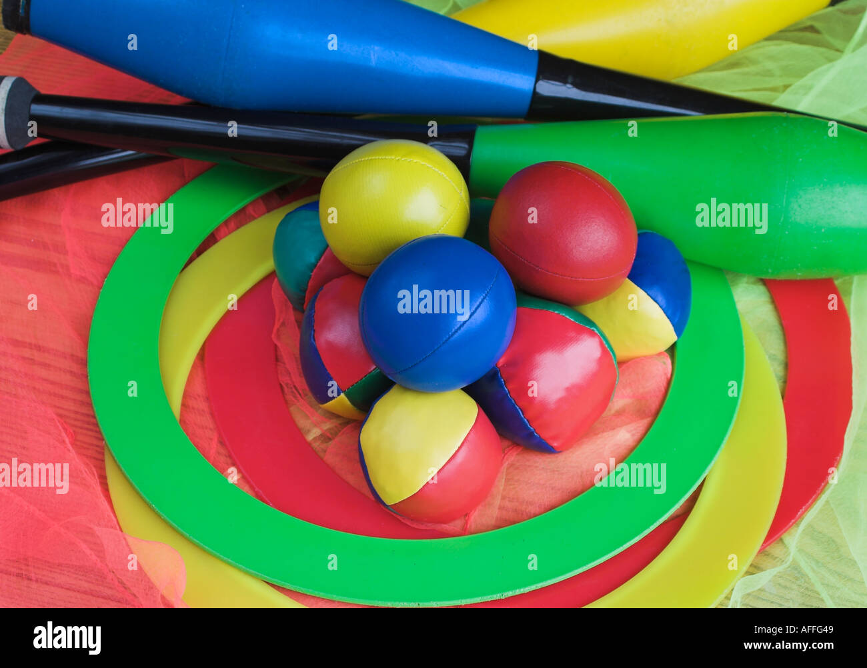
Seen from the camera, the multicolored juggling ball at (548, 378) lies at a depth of 50.4 cm.
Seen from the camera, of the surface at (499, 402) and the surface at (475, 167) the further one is the surface at (475, 167).
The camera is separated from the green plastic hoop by 50.1 cm.
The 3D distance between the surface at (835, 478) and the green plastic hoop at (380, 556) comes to 21.0 cm.
